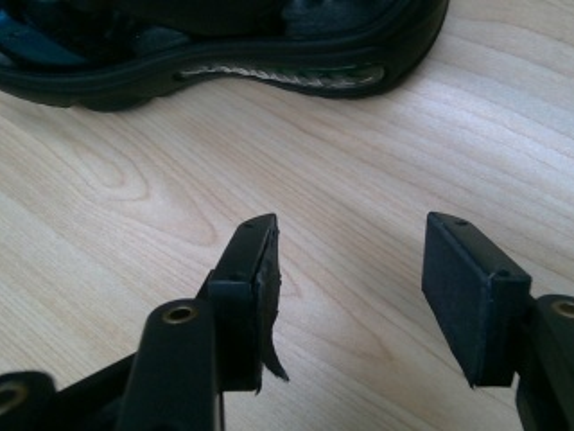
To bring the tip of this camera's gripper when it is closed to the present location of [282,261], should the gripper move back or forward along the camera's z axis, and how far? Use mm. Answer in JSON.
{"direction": "forward", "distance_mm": 38}

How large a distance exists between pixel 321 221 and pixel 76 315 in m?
0.111

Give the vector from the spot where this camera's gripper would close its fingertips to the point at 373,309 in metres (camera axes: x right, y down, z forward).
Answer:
(0.013, 0.028, 0.027)

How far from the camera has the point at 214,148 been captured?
0.163 meters

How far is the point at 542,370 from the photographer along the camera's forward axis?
0.059 meters

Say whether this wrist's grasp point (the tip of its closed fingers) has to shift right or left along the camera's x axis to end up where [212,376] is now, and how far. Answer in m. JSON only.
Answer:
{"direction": "left", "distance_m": 0.029}

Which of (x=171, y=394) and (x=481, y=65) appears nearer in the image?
(x=171, y=394)

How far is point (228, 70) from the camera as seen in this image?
15.3cm

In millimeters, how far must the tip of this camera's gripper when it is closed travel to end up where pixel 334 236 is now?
35

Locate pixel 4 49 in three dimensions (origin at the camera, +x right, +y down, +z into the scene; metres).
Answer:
(-0.099, -0.059, 0.146)

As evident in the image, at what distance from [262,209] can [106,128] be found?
0.082 metres

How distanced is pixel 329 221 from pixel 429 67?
7.0cm

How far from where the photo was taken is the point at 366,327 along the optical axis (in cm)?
13.8

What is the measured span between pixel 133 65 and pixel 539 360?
156 mm

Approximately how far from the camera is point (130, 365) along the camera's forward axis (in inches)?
2.71

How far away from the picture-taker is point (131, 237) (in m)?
0.168

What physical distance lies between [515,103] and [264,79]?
94 millimetres

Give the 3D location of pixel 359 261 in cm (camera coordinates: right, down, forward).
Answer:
(2.7, 1.7, 14.2)

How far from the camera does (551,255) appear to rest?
0.411ft

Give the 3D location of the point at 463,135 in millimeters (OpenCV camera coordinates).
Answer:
(65, -29, 138)

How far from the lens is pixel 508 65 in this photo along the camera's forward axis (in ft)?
0.447

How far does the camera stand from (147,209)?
0.551 feet

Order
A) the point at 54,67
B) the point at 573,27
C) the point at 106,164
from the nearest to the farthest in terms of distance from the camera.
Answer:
the point at 573,27 → the point at 54,67 → the point at 106,164

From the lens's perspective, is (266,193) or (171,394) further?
(266,193)

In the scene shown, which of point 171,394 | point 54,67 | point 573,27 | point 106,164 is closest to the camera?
point 171,394

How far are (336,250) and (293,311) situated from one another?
0.028 meters

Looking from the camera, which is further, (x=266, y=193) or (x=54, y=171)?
(x=54, y=171)
